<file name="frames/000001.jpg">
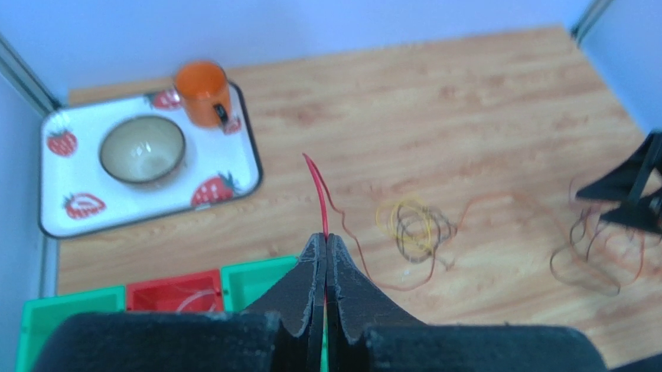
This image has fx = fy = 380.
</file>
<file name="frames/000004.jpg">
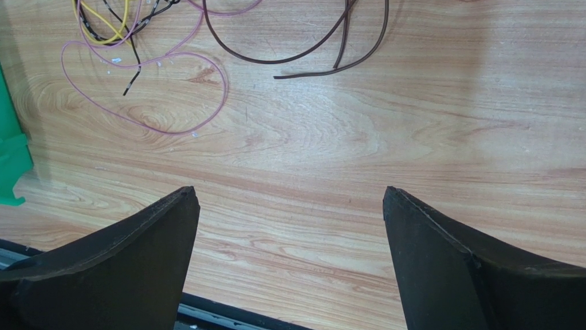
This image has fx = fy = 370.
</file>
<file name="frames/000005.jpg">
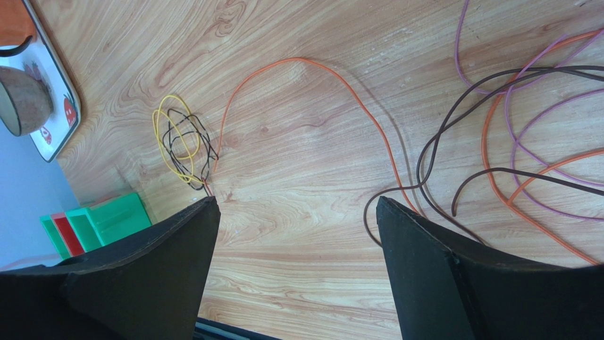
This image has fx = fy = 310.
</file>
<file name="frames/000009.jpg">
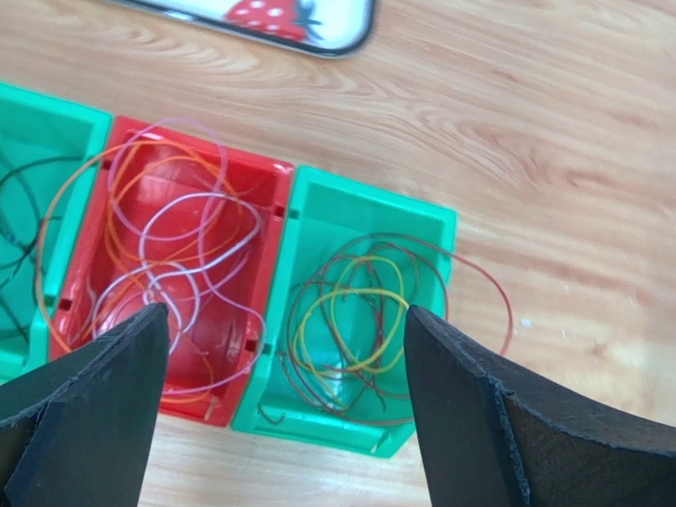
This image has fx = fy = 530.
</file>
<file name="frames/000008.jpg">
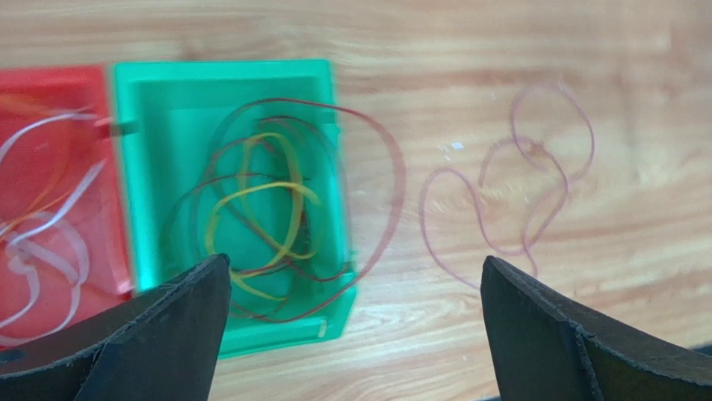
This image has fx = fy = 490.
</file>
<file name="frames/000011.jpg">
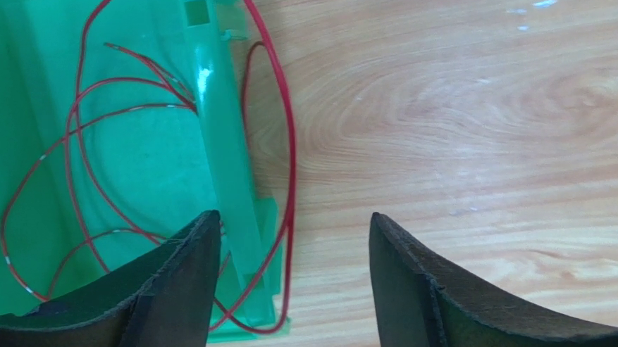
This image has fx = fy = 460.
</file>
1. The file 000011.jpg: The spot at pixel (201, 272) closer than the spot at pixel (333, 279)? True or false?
true
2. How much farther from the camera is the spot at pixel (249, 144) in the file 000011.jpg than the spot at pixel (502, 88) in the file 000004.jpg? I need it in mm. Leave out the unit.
37
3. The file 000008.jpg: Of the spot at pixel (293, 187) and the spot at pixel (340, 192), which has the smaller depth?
spot at pixel (340, 192)
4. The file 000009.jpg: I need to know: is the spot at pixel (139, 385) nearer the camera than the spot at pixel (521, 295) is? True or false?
true
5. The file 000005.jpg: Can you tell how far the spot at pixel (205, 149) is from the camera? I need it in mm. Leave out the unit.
350
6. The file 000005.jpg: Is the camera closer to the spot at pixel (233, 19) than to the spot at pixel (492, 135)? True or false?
false
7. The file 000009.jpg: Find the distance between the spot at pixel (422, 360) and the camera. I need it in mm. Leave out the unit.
132
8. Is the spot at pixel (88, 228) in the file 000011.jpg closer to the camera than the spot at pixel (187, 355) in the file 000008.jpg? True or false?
false
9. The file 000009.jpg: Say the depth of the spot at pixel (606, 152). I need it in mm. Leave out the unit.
541
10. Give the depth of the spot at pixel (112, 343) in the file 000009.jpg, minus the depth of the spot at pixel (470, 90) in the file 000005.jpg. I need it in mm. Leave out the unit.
-60
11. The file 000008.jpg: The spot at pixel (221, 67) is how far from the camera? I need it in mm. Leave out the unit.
268
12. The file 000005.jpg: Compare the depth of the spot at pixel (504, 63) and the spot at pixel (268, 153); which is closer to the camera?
spot at pixel (504, 63)
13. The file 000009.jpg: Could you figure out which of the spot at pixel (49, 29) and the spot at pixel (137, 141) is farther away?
spot at pixel (49, 29)
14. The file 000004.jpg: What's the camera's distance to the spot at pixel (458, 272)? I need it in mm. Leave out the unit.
82
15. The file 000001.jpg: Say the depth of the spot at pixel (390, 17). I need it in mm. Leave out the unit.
783
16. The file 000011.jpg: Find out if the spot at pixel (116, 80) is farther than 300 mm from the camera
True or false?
false
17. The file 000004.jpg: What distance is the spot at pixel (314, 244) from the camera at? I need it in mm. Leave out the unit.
268
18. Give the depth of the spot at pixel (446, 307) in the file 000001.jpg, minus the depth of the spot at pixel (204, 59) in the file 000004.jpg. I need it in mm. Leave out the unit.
346
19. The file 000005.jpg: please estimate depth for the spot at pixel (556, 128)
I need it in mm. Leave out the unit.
159
